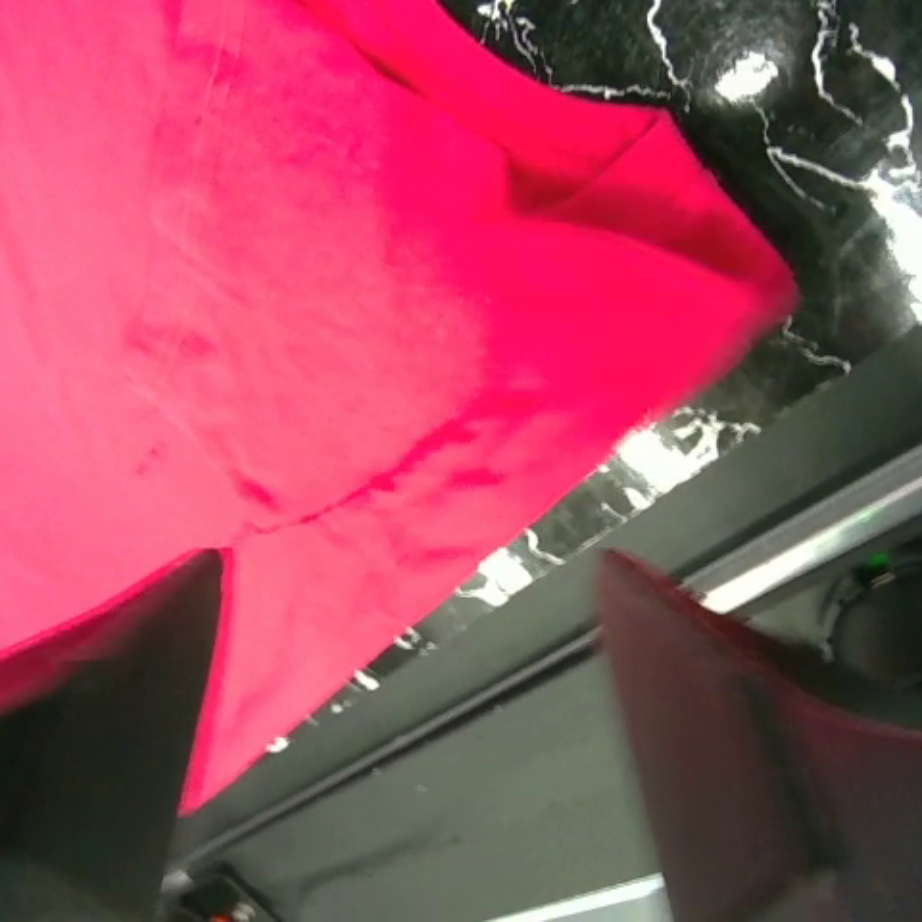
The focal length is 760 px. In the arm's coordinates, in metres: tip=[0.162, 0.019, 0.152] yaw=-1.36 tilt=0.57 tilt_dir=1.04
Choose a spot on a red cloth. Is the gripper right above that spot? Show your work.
Red cloth: at (279, 283)
Where the gripper would land: (583, 349)
Offset right in the picture ≈ -0.125 m
Offset up in the picture ≈ 0.009 m
Picture right, in the arm's axes = (cos(yaw), sin(yaw)) = (cos(-1.36), sin(-1.36)) = (0.209, -0.978)
Picture up, in the arm's axes = (-sin(yaw), cos(yaw)) = (0.978, 0.209)
Move = offset right · picture right + offset up · picture up = -0.125 · (0.209, -0.978) + 0.009 · (0.978, 0.209) = (-0.017, 0.124) m
Goal = tip + move = (0.162, 0.019) + (-0.017, 0.124) = (0.145, 0.143) m
Distance to move = √((-0.017)² + 0.124²) = 0.125 m
Lined up (within 0.02 m)? 0.125 ≥ 0.02, so no
